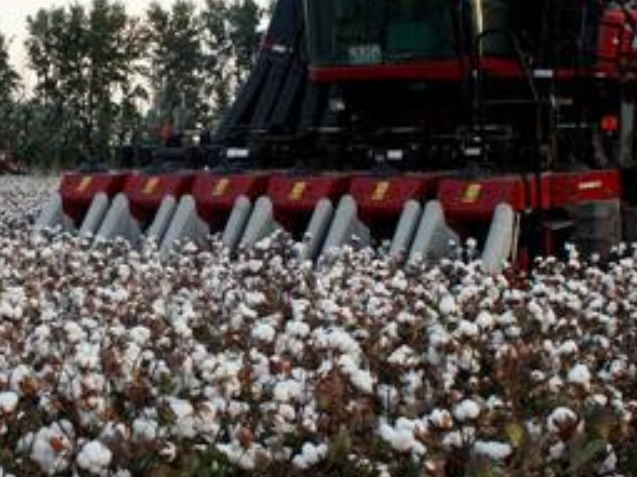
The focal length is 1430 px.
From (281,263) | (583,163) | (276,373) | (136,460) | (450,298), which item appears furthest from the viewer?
(583,163)

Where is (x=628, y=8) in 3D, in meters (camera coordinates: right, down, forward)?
(2.62, -1.96, 12.28)

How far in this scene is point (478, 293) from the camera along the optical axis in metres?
8.34

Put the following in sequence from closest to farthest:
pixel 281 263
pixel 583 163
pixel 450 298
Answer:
pixel 450 298 → pixel 281 263 → pixel 583 163

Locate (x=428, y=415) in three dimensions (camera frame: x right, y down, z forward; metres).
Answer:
(0.38, 0.62, 5.09)

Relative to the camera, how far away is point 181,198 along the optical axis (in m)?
12.1

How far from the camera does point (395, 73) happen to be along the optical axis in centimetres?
1210

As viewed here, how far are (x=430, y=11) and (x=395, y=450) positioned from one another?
7883 millimetres

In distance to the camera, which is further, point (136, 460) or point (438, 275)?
point (438, 275)

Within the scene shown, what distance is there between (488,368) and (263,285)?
2.16 meters

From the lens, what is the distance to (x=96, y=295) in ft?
27.1

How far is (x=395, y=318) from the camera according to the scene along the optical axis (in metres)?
7.55

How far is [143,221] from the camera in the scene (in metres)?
12.8

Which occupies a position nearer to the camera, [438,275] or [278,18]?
[438,275]

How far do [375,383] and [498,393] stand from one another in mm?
686

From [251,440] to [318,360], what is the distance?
1996 mm

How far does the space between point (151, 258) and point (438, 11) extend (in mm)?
3478

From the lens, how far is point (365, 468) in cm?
426

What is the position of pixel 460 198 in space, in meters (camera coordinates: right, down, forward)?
(1.04, -0.30, 10.60)

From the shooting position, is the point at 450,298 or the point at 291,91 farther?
the point at 291,91

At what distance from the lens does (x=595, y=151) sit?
41.4ft

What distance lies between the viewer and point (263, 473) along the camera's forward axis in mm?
4166

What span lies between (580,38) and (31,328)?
6.21 m
